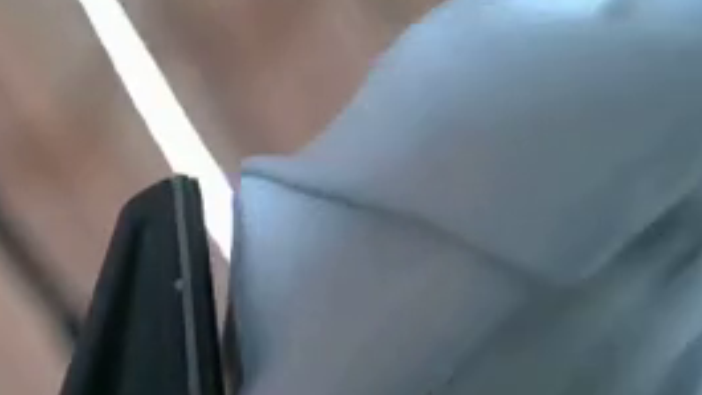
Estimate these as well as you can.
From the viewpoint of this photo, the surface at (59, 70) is 0.761 metres away.
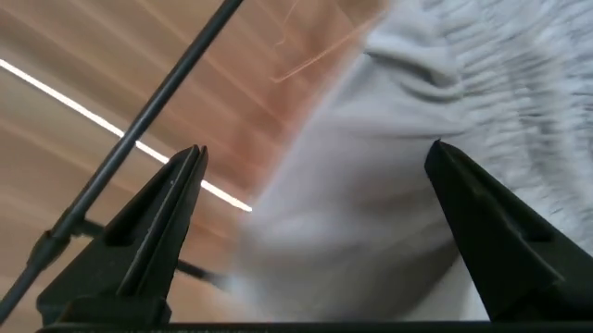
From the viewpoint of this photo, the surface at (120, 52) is 0.626 metres away.
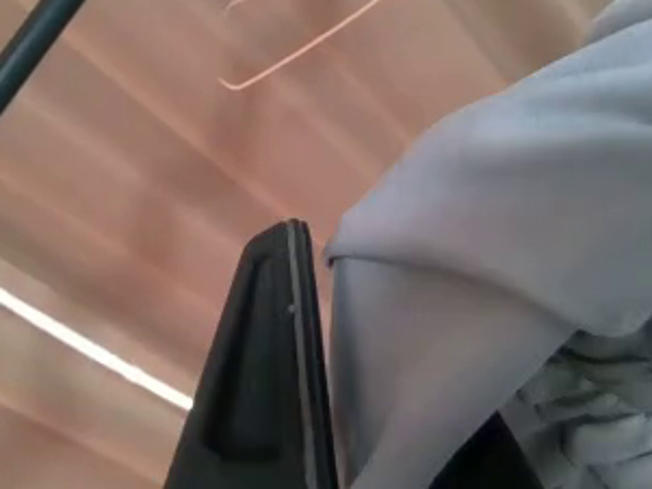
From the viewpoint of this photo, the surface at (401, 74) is 0.914 metres away.
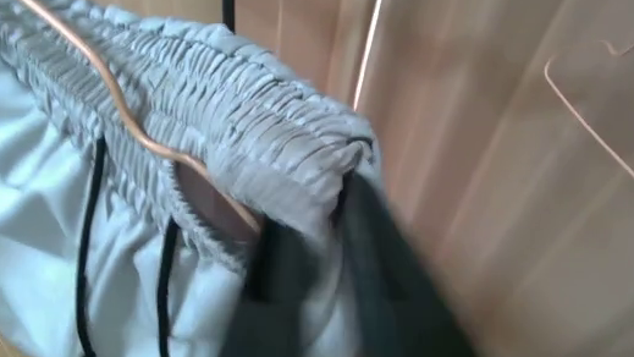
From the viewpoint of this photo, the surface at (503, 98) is 0.664 metres away.
